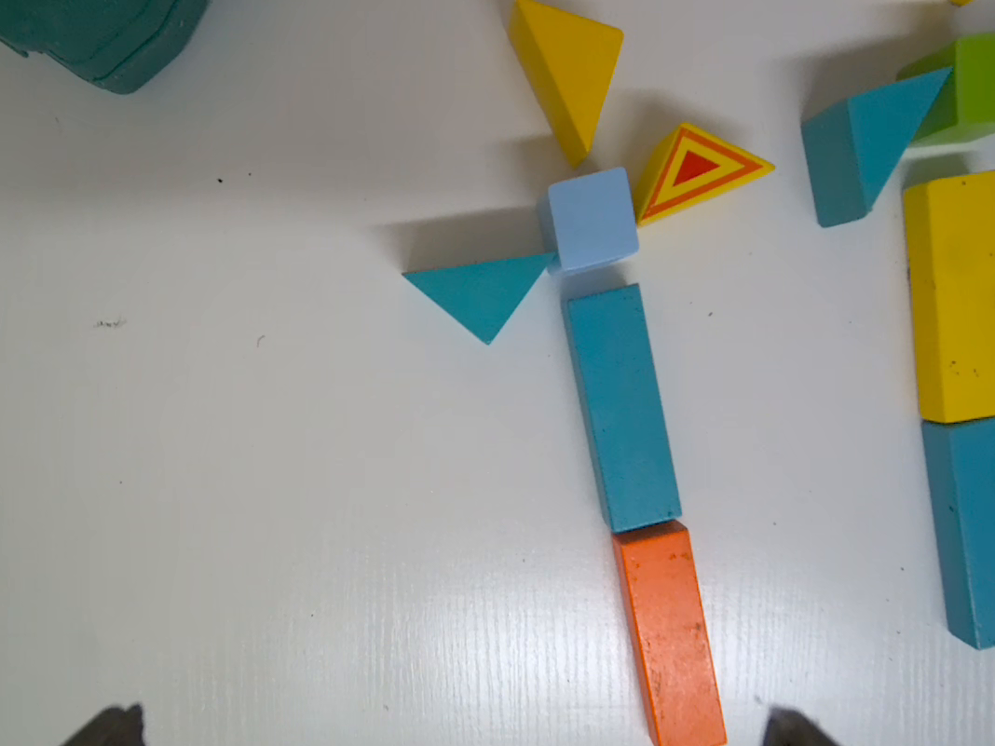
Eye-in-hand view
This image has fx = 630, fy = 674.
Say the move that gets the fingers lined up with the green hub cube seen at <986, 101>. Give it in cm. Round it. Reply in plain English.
Adjust 19 cm right and 7 cm up.
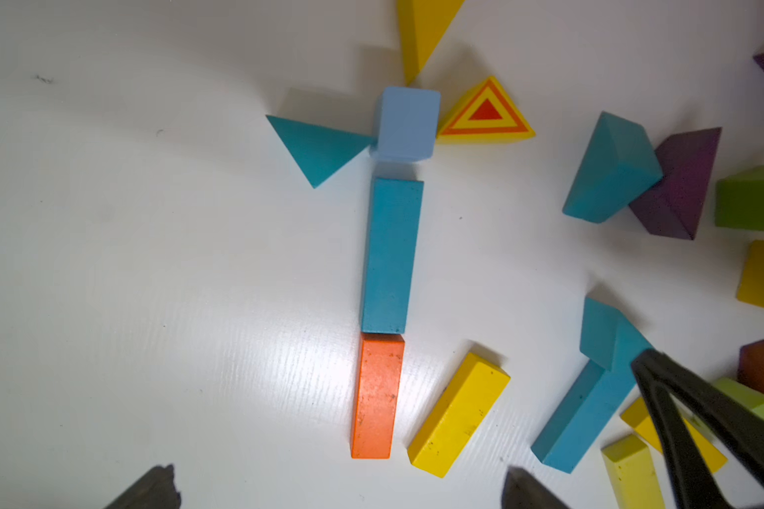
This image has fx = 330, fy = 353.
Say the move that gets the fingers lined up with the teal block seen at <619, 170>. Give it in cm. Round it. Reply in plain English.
Adjust 16 cm right and 6 cm up.
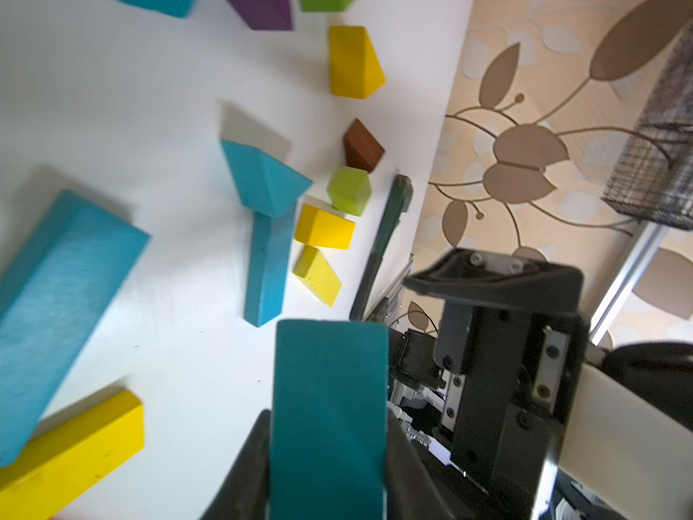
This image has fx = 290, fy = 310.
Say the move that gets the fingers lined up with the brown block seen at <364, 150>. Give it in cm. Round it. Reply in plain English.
Adjust 4 cm right and 5 cm up.
